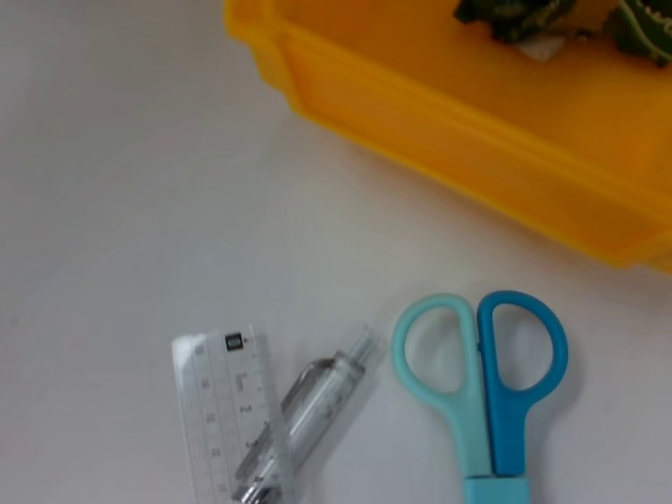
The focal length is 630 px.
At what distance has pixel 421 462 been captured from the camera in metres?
0.200

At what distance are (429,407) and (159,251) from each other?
0.106 metres

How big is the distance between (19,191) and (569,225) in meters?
0.188

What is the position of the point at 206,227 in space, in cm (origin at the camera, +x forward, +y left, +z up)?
(22.3, 4.8, 0.9)

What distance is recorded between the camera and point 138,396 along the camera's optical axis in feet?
0.685

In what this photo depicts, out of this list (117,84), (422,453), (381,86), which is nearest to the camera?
(381,86)

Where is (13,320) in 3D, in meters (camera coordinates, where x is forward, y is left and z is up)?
(0.217, 0.112, -0.023)

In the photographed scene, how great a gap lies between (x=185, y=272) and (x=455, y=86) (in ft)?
0.391

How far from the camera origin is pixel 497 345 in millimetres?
210

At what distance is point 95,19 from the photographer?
0.808ft

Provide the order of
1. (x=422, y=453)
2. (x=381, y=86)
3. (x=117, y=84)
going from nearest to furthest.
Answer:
(x=381, y=86)
(x=422, y=453)
(x=117, y=84)

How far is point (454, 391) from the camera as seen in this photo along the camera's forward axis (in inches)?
8.02

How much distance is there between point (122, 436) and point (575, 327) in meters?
0.151

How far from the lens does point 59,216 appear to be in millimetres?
226

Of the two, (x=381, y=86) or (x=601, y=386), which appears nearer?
(x=381, y=86)

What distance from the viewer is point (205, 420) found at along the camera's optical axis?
0.675 feet

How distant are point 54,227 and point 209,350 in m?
0.072

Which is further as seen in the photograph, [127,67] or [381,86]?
[127,67]

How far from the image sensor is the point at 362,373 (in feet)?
0.681

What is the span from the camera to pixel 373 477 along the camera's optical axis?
0.199m

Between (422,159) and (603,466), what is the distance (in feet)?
0.362

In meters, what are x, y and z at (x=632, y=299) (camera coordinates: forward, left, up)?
(0.212, -0.096, -0.015)
